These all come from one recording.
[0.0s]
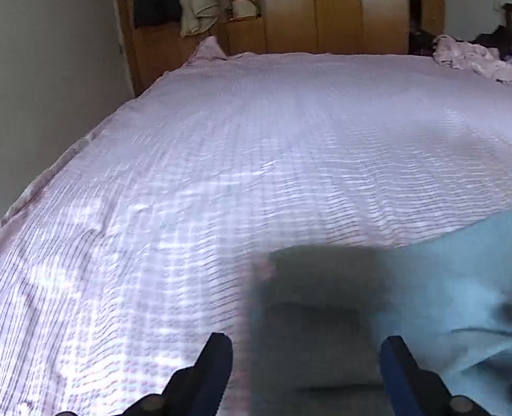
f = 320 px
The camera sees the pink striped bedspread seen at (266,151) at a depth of 0.4 meters.
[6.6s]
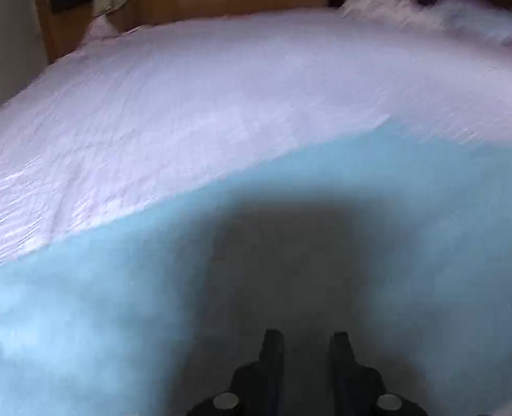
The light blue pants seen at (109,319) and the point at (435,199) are 0.2 meters apart.
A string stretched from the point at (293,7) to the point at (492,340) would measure 3.0 meters.
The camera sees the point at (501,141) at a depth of 0.3 meters.
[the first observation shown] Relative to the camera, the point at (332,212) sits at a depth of 0.3 meters.
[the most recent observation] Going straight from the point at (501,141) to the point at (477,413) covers 0.3 meters.
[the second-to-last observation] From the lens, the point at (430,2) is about 2.2 meters away.
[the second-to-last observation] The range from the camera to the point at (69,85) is 2.1 meters.
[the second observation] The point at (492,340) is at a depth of 0.1 meters.
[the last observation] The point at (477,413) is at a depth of 0.1 meters.
